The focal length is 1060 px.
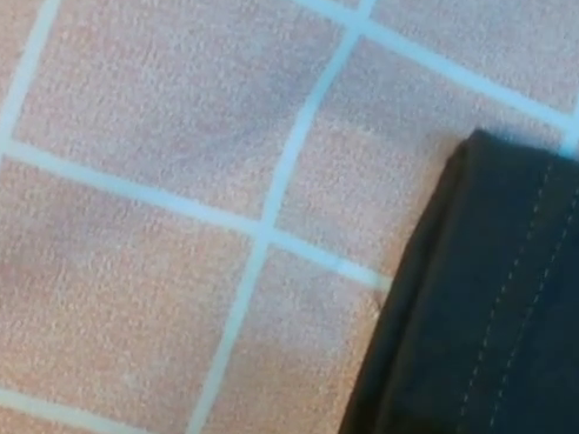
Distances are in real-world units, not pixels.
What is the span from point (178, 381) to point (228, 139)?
0.041m

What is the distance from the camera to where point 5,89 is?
0.549 ft

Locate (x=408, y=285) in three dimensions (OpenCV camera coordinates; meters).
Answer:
(0.020, 0.012, 0.182)

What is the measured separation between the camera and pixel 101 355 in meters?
0.169

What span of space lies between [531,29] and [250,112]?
0.052 metres

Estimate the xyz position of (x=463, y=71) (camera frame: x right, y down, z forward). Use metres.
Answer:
(0.030, -0.025, 0.186)

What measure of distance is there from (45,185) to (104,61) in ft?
0.071

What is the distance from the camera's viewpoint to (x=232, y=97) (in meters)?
0.176

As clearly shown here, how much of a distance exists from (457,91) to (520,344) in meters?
0.045

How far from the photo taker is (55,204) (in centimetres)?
16.9

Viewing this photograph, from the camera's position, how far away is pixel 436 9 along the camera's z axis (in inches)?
7.28

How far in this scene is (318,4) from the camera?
17.9 cm

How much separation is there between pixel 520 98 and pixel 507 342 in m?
0.043

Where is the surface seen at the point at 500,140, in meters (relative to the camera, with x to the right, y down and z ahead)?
(0.036, -0.013, 0.186)

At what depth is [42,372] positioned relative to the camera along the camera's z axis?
0.548 ft

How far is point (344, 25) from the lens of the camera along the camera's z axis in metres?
0.180

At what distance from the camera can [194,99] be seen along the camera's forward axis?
174 millimetres
